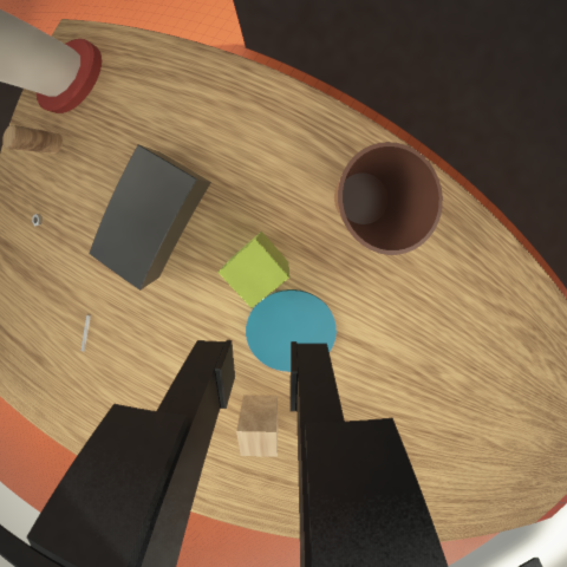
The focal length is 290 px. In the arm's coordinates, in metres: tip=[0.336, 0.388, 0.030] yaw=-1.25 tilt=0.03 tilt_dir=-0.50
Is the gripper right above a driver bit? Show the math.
Driver bit: at (85, 332)
Going straight down, the gripper lands at: (272, 280)
Error right in the picture ≈ -0.227 m
Error up in the picture ≈ -0.078 m
Picture right, in the arm's axes = (cos(yaw), sin(yaw)) = (cos(-1.25), sin(-1.25)) = (0.315, -0.949)
Picture up, in the arm's axes = (-sin(yaw), cos(yaw)) = (0.949, 0.315)
Move = error right × picture right + error up × picture up = -0.227 × (0.315, -0.949) + (-0.078) × (0.949, 0.315) = (-0.146, 0.191) m
New position = tip + move = (0.336, 0.388) + (-0.146, 0.191) = (0.190, 0.579) m
Distance to move = √((-0.146)² + 0.191²) = 0.240 m
Lined up (within 0.02 m)? 0.240 ≥ 0.02, so no
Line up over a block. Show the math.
Block: at (255, 269)
Going straight down, the gripper lands at: (272, 280)
Error right in the picture ≈ -0.012 m
Error up in the picture ≈ 0.008 m
Picture right, in the arm's axes = (cos(yaw), sin(yaw)) = (cos(-1.25), sin(-1.25)) = (0.315, -0.949)
Picture up, in the arm's axes = (-sin(yaw), cos(yaw)) = (0.949, 0.315)
Move = error right × picture right + error up × picture up = -0.012 × (0.315, -0.949) + 0.008 × (0.949, 0.315) = (0.004, 0.014) m
New position = tip + move = (0.336, 0.388) + (0.004, 0.014) = (0.340, 0.402) m
Distance to move = √(0.004² + 0.014²) = 0.015 m
Lined up before the move (within 0.02 m)? 0.015 < 0.02, so yes
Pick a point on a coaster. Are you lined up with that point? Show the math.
Coaster: at (287, 325)
Going straight down, the gripper lands at: (272, 280)
Error right in the picture ≈ 0.012 m
Error up in the picture ≈ -0.060 m
Picture right, in the arm's axes = (cos(yaw), sin(yaw)) = (cos(-1.25), sin(-1.25)) = (0.315, -0.949)
Picture up, in the arm's axes = (-sin(yaw), cos(yaw)) = (0.949, 0.315)
Move = error right × picture right + error up × picture up = 0.012 × (0.315, -0.949) + (-0.060) × (0.949, 0.315) = (-0.053, -0.030) m
New position = tip + move = (0.336, 0.388) + (-0.053, -0.030) = (0.283, 0.358) m
Distance to move = √((-0.053)² + (-0.030)²) = 0.061 m
Lined up (within 0.02 m)? 0.061 ≥ 0.02, so no
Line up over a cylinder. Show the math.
Cylinder: at (31, 139)
Going straight down, the gripper lands at: (272, 280)
Error right in the picture ≈ -0.238 m
Error up in the picture ≈ 0.140 m
Picture right, in the arm's axes = (cos(yaw), sin(yaw)) = (cos(-1.25), sin(-1.25)) = (0.315, -0.949)
Picture up, in the arm's axes = (-sin(yaw), cos(yaw)) = (0.949, 0.315)
Move = error right × picture right + error up × picture up = -0.238 × (0.315, -0.949) + 0.140 × (0.949, 0.315) = (0.058, 0.270) m
New position = tip + move = (0.336, 0.388) + (0.058, 0.270) = (0.394, 0.658) m
Distance to move = √(0.058² + 0.270²) = 0.276 m
Lined up before the move (within 0.02 m)? 0.276 ≥ 0.02, so no
